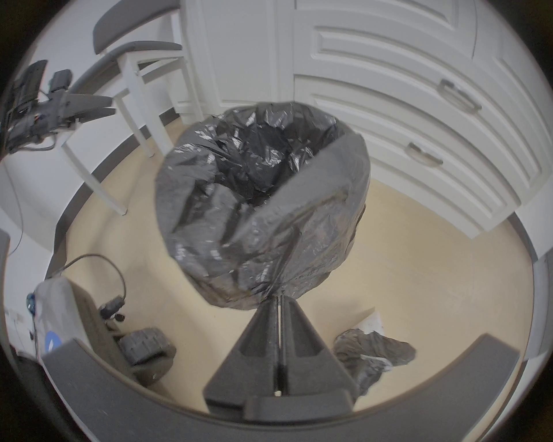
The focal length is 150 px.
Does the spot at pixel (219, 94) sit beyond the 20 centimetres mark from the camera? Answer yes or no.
yes

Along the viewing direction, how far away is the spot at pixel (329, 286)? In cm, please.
29.1 centimetres

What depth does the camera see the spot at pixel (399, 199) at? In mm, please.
396 millimetres

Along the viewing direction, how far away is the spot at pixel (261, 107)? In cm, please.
19.3 centimetres

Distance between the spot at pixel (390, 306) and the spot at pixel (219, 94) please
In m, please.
0.880 metres

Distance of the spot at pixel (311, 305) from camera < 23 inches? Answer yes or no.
yes

